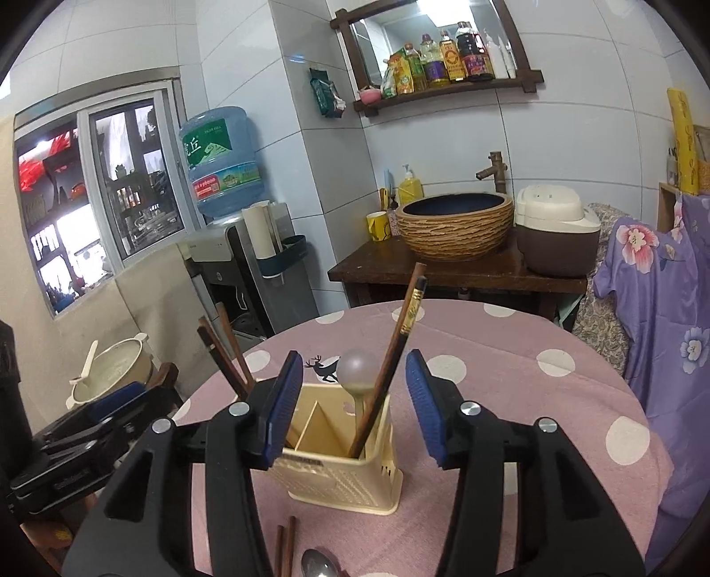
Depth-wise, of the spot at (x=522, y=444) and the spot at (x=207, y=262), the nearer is the spot at (x=522, y=444).
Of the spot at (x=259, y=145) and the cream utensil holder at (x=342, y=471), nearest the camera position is the cream utensil holder at (x=342, y=471).
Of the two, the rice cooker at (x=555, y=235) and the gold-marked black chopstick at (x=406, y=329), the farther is the rice cooker.
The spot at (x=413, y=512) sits 21 cm from the camera.
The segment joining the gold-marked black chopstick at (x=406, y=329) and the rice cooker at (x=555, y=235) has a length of 51 cm.
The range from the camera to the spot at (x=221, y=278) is 90 cm.
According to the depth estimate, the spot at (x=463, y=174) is 95 cm from the camera.
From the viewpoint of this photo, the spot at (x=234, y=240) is 78 cm away.
